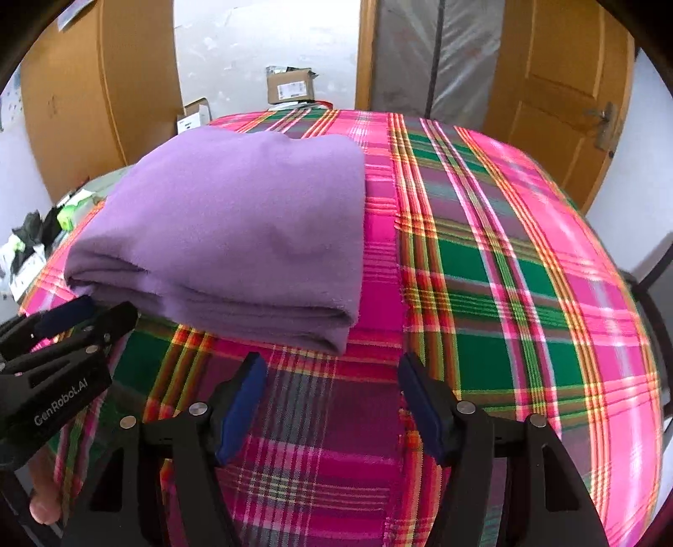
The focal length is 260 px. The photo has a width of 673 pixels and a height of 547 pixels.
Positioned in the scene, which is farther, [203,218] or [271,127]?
[271,127]

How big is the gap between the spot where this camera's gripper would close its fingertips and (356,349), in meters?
0.012

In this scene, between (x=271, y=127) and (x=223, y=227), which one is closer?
(x=223, y=227)

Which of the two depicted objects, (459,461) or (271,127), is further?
(271,127)

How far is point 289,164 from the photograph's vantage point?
0.157m

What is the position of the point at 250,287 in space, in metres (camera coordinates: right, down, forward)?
(-0.040, -0.001, 0.118)

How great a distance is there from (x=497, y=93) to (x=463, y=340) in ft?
5.633

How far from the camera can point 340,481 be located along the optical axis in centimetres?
9.3

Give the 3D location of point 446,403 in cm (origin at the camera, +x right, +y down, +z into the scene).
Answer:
(3.8, 3.9, 7.7)

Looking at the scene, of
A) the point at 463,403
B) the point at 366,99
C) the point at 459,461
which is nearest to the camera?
the point at 459,461

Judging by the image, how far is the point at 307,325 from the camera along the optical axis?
0.125 m

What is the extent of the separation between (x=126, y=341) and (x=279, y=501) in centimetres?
13.8

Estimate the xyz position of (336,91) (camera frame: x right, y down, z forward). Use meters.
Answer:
(0.006, -0.969, 1.011)

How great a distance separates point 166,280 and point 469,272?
19.6cm

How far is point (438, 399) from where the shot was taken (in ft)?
0.261

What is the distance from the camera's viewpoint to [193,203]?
129mm

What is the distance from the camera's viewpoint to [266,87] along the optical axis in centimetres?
98.2

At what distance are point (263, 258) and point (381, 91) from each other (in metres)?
1.599

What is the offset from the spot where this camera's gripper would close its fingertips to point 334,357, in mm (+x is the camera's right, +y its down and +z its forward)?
(-2, -1, 3)

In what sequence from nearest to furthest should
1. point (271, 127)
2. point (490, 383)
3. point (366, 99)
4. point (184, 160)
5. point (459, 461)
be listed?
point (459, 461), point (490, 383), point (184, 160), point (271, 127), point (366, 99)

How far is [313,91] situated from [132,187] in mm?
1209

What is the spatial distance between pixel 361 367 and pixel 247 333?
6.4 centimetres

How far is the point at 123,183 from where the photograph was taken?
14.8 centimetres

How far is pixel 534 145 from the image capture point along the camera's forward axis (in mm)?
763

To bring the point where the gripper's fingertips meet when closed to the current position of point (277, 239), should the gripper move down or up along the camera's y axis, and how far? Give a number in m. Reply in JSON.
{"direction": "up", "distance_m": 0.060}

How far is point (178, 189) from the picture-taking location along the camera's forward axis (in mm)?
137

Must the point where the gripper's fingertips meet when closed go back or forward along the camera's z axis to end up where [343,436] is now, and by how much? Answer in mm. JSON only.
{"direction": "back", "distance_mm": 22}
